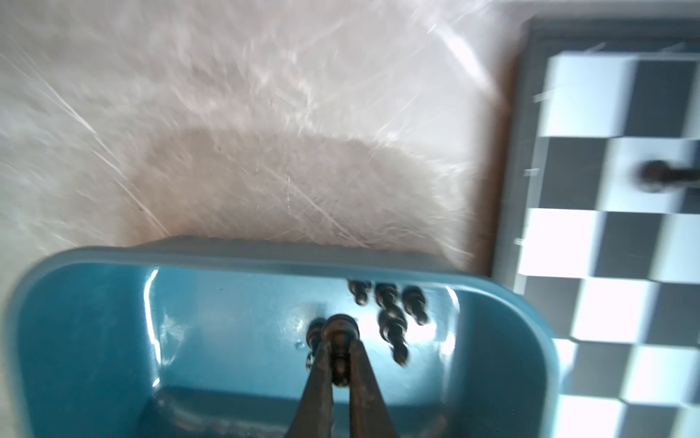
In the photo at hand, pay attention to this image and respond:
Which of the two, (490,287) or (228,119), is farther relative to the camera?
(228,119)

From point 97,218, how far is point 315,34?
0.185m

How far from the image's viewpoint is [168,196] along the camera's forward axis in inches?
6.44

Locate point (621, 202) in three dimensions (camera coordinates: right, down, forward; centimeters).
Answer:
(14.9, -0.6, 13.0)

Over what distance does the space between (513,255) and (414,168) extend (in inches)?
2.84

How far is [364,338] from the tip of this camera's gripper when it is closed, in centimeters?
8.3

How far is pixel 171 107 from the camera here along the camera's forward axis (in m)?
0.154

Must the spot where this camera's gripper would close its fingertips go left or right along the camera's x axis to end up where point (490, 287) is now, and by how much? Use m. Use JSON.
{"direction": "right", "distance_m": 0.058}

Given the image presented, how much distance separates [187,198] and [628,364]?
28.8 cm

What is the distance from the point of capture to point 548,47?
0.394 feet

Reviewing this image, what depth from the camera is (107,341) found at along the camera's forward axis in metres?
0.151

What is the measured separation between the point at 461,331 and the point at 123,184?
0.241 m

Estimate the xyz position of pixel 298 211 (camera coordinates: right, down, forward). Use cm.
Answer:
(-2.8, -0.2, 16.1)

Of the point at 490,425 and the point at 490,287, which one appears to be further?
the point at 490,425

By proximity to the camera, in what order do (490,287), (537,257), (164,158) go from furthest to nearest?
(164,158) > (537,257) > (490,287)

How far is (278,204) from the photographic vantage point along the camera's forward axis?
161 mm

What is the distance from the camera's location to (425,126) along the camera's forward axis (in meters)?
0.148

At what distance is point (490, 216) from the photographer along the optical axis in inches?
6.10

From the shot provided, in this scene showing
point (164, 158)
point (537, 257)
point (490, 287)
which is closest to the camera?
point (490, 287)

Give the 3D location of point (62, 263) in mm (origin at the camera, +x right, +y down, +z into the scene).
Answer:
(-115, 19, 101)

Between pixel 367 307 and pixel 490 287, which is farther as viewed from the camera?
pixel 367 307

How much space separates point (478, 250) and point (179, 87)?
8.35 inches

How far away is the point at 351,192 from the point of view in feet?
0.516

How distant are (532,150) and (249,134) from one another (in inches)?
6.34

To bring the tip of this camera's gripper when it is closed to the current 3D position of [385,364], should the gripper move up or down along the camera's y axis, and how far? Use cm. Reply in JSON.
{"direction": "down", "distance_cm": 4.8}

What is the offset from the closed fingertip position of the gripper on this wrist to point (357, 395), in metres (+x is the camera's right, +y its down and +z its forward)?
(0.005, -0.005, -0.027)

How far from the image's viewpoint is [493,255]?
0.140 metres
